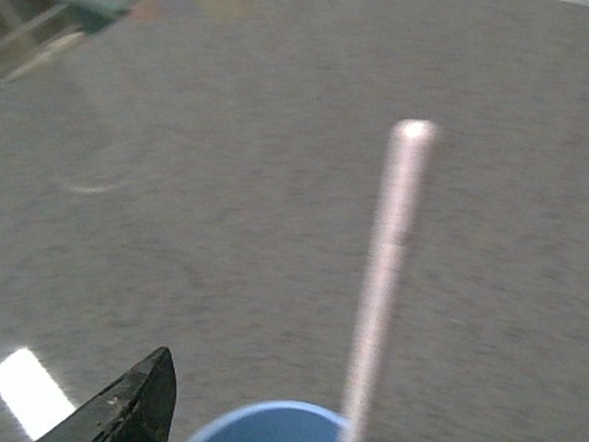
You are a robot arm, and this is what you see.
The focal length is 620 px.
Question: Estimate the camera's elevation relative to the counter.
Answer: approximately 11.4 inches

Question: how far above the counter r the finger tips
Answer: approximately 7.9 inches

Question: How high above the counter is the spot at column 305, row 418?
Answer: approximately 3.9 inches

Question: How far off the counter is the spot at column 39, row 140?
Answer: approximately 0.0 inches

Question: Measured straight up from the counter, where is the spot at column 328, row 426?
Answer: approximately 3.8 inches

